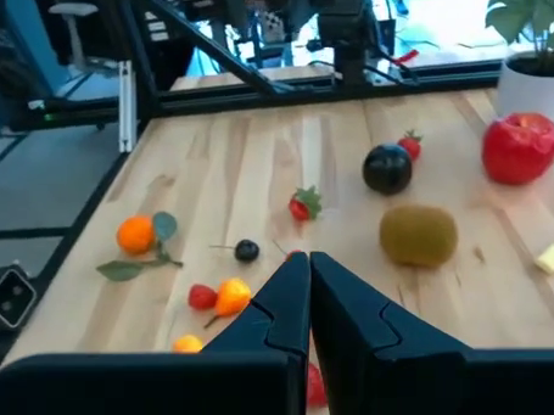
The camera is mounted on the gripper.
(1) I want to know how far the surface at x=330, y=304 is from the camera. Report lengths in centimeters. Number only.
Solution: 8.1
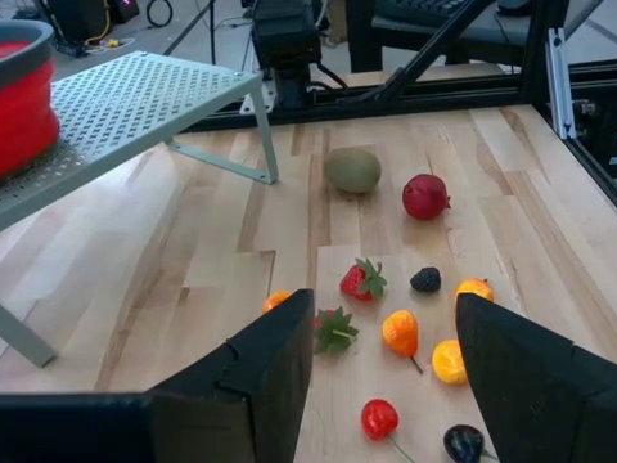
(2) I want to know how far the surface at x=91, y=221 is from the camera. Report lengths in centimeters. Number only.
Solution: 52.1
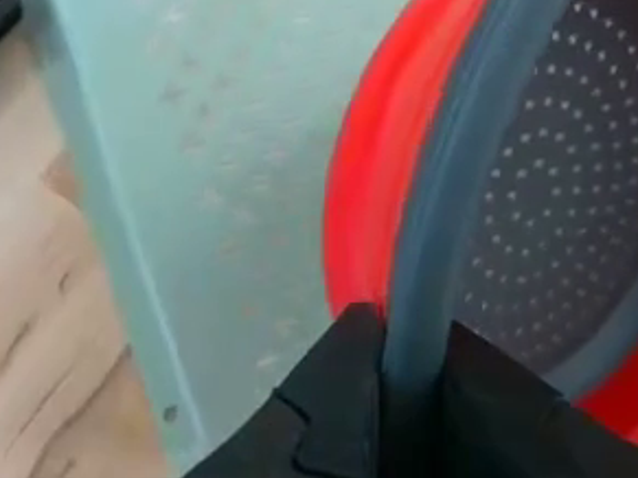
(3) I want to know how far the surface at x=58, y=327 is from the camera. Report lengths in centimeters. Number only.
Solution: 31.3
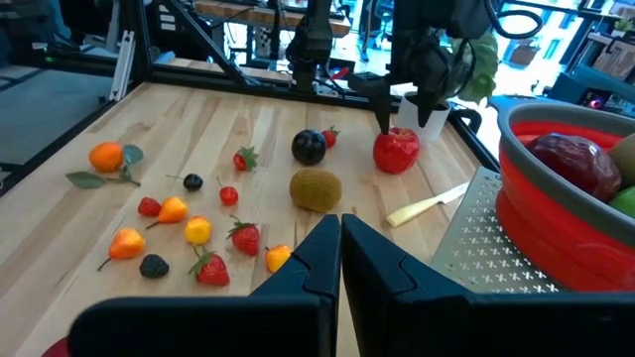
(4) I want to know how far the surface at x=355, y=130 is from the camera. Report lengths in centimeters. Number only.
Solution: 67.5
